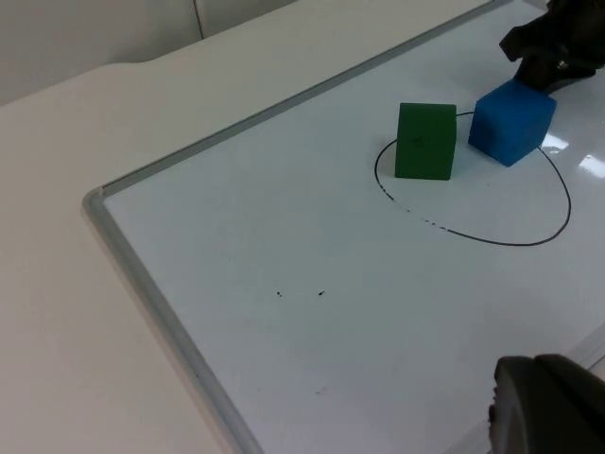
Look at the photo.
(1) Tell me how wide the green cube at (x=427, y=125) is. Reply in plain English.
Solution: Somewhere near 1.9 inches.
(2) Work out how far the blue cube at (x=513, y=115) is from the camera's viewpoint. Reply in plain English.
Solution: Somewhere near 19.9 inches.
